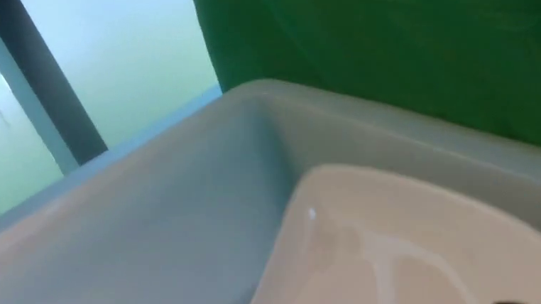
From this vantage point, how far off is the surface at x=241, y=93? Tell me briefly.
Looks like 0.480 m.
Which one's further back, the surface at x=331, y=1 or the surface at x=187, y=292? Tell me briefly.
The surface at x=187, y=292, I'd say.
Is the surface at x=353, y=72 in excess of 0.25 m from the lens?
yes
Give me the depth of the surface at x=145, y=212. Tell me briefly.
Approximately 0.439 m.
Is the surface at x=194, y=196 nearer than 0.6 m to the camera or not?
yes
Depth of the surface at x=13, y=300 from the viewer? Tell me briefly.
About 0.400 m from the camera.
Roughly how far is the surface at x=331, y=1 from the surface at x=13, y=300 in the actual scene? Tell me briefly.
Straight line: 0.260 m.
